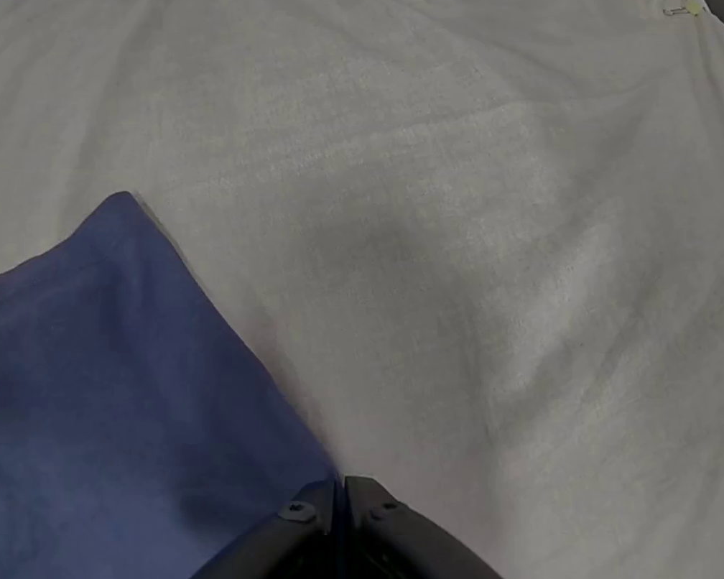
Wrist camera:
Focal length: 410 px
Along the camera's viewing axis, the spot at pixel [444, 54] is 7 inches out.
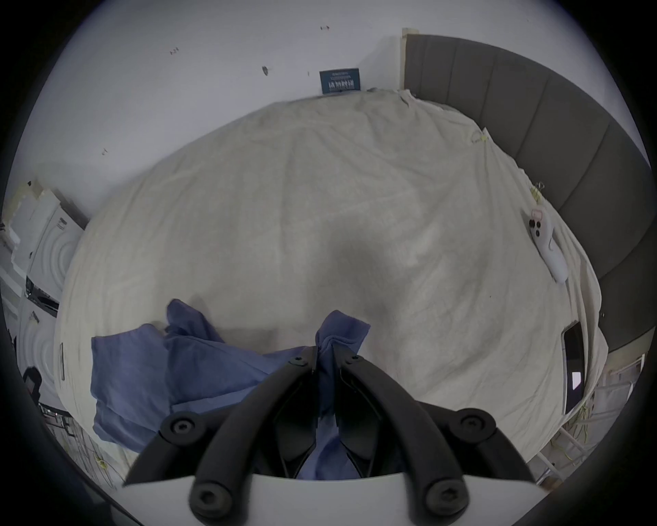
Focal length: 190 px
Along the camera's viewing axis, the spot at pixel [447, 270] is 8 inches out.
